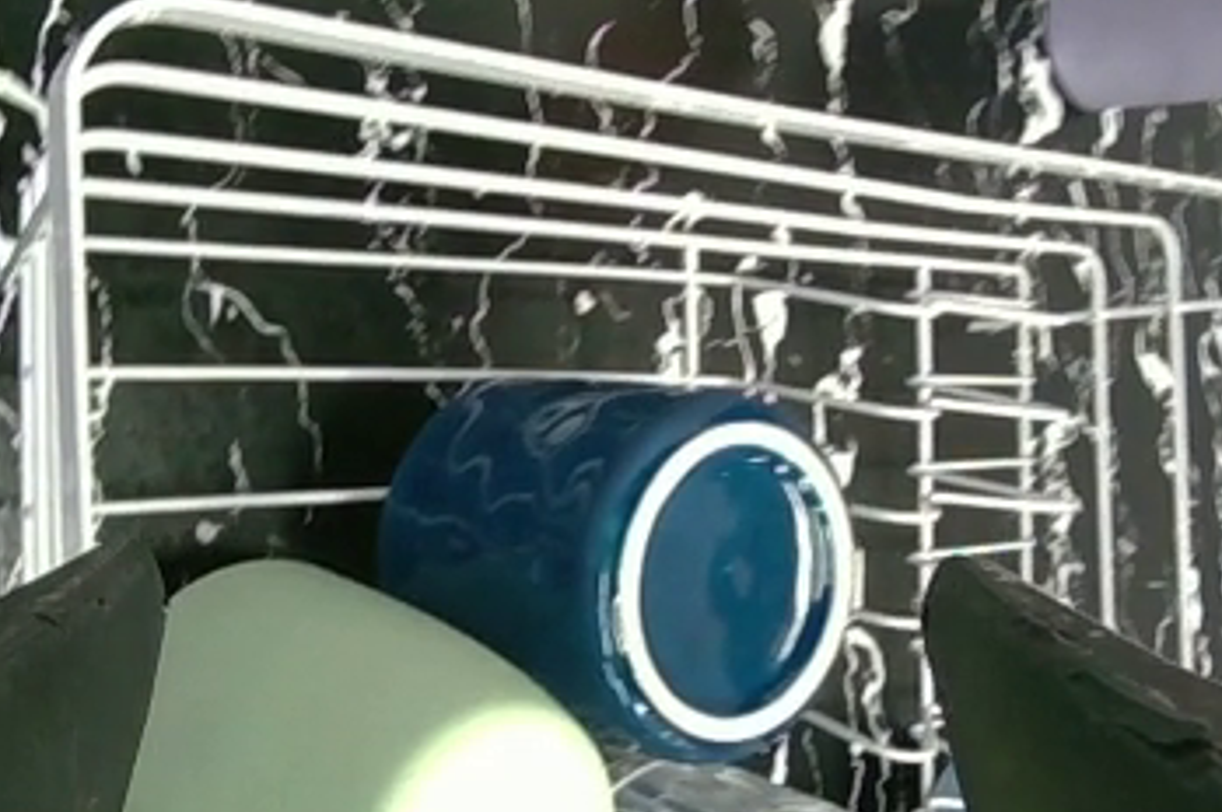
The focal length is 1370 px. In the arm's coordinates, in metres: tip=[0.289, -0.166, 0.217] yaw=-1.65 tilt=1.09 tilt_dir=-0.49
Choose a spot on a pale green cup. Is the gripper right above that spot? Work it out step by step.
Pale green cup: pixel (358, 775)
Where the gripper would land: (10, 535)
Offset right in the picture ≈ 0.026 m
Offset up in the picture ≈ -0.039 m
Picture right, in the arm's axes = (cos(yaw), sin(yaw)) = (cos(-1.65), sin(-1.65)) = (-0.079, -0.997)
Picture up, in the arm's axes = (-sin(yaw), cos(yaw)) = (0.997, -0.079)
Move = offset right × picture right + offset up × picture up = 0.026 × (-0.079, -0.997) + (-0.039) × (0.997, -0.079) = (-0.041, -0.023) m
Goal = tip + move = (0.289, -0.166) + (-0.041, -0.023) = (0.248, -0.189) m
Length of the move = √((-0.041)² + (-0.023)²) = 0.047 m
Lined up (within 0.02 m)? 0.047 ≥ 0.02, so no
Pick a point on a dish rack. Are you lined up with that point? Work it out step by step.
Dish rack: pixel (491, 267)
Where the gripper would land: (10, 535)
Offset right in the picture ≈ 0.130 m
Offset up in the picture ≈ 0.077 m
Picture right, in the arm's axes = (cos(yaw), sin(yaw)) = (cos(-1.65), sin(-1.65)) = (-0.079, -0.997)
Picture up, in the arm's axes = (-sin(yaw), cos(yaw)) = (0.997, -0.079)
Move = offset right × picture right + offset up × picture up = 0.130 × (-0.079, -0.997) + 0.077 × (0.997, -0.079) = (0.066, -0.136) m
Goal = tip + move = (0.289, -0.166) + (0.066, -0.136) = (0.355, -0.302) m
Length of the move = √(0.066² + (-0.136)²) = 0.151 m
Lined up (within 0.02 m)? 0.151 ≥ 0.02, so no
